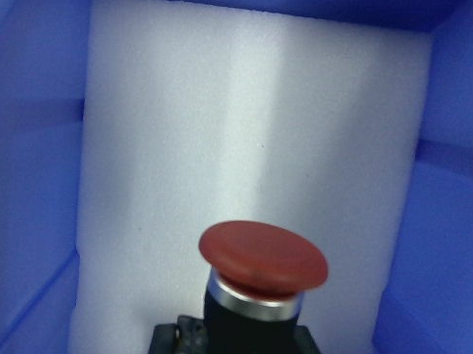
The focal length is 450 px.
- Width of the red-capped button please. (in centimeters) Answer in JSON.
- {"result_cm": 3.9}
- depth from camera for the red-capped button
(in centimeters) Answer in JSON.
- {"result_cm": 13.2}
